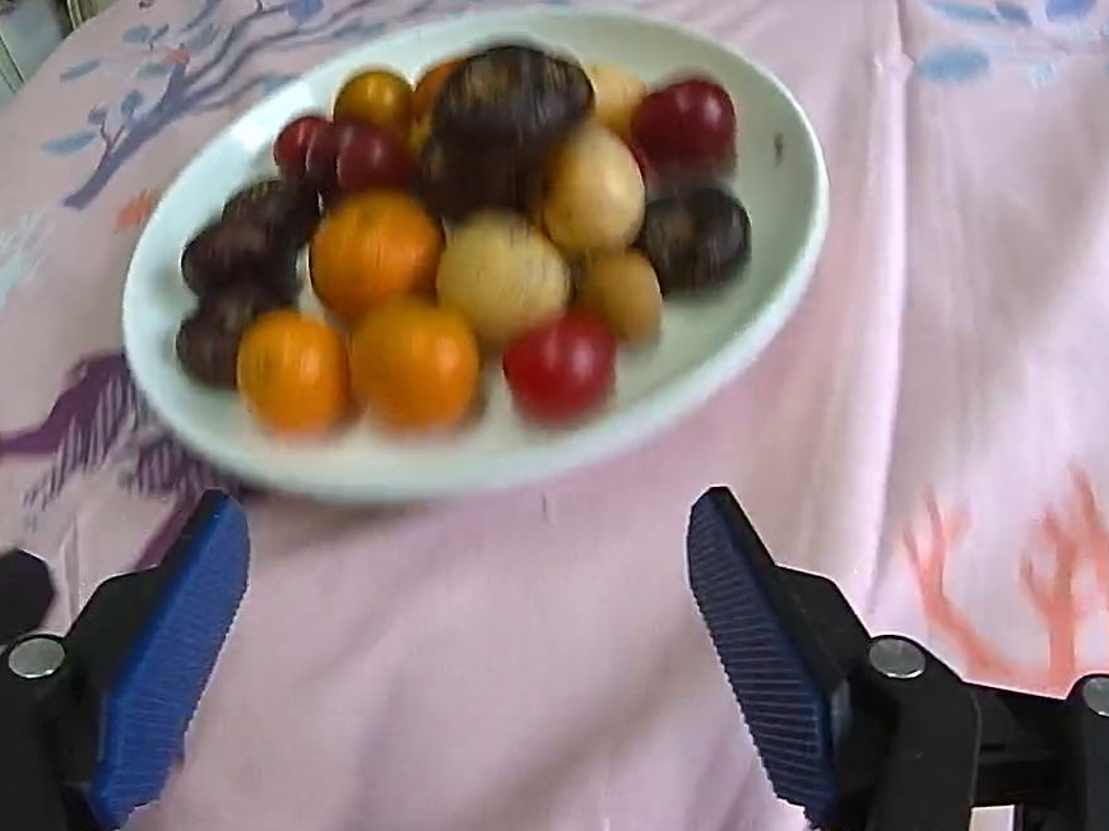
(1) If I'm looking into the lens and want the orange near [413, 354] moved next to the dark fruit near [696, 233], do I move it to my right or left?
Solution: left
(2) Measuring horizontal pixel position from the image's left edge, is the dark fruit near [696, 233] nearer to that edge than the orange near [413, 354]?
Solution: no
